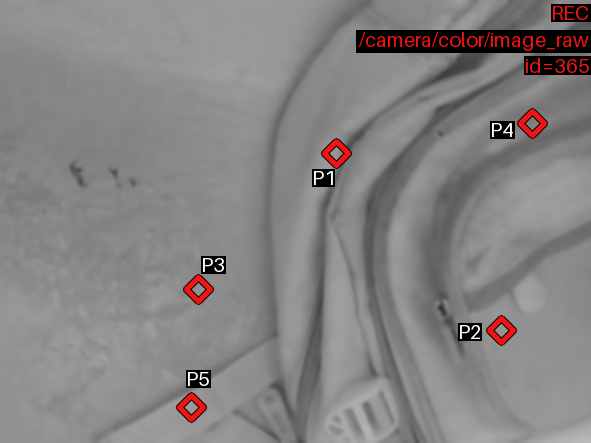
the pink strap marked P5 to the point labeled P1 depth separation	9.2 centimeters.
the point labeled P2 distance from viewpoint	24.9 centimeters.
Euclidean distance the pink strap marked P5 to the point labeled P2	17.9 centimeters.
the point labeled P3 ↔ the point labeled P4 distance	17.8 centimeters.
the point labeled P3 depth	31.0 centimeters.
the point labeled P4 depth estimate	23.1 centimeters.
